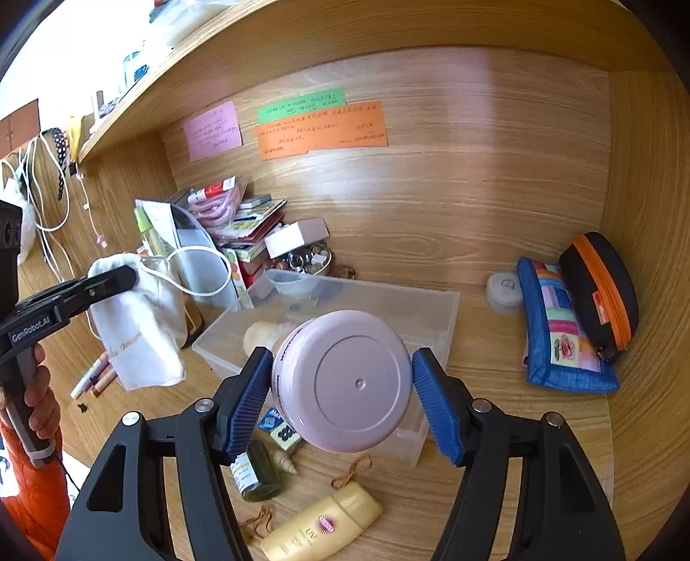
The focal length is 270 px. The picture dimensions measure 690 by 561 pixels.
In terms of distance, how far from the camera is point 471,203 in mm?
316

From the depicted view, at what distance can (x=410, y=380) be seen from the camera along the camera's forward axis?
0.106 meters

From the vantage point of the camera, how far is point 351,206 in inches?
15.36

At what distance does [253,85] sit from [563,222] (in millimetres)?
490

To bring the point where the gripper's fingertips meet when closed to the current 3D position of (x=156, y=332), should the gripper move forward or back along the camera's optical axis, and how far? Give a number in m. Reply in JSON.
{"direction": "forward", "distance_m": 0.022}

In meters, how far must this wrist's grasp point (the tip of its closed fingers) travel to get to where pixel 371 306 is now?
0.200

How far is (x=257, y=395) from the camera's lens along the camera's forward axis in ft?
0.298

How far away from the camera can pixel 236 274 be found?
39.7 cm

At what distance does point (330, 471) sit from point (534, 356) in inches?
8.88

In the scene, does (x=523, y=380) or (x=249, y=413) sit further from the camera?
(x=523, y=380)

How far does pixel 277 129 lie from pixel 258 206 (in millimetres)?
128

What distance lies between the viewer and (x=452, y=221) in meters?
0.342

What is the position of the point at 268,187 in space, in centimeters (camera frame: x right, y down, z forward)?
(-12.4, -17.1, 42.2)

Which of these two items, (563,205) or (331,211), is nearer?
(563,205)

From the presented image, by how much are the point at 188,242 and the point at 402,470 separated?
44.0 cm

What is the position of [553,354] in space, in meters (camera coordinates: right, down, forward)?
(0.207, 0.065, 0.191)

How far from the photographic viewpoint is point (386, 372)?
103 mm

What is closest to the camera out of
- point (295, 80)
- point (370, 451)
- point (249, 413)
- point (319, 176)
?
point (249, 413)

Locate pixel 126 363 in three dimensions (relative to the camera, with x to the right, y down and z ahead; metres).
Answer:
(-0.162, 0.057, 0.146)

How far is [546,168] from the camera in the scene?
0.237m

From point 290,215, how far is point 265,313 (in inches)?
6.90

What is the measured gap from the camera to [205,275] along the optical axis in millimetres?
423

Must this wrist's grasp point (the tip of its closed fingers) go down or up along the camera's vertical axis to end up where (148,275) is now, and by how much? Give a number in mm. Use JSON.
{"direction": "up", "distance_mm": 45}

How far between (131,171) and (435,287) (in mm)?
618

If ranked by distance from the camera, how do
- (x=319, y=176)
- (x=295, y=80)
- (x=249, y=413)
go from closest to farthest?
(x=249, y=413), (x=295, y=80), (x=319, y=176)

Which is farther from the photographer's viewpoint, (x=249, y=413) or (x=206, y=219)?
(x=206, y=219)

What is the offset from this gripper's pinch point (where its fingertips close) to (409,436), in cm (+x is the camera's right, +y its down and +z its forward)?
(4.6, 6.4, 2.7)
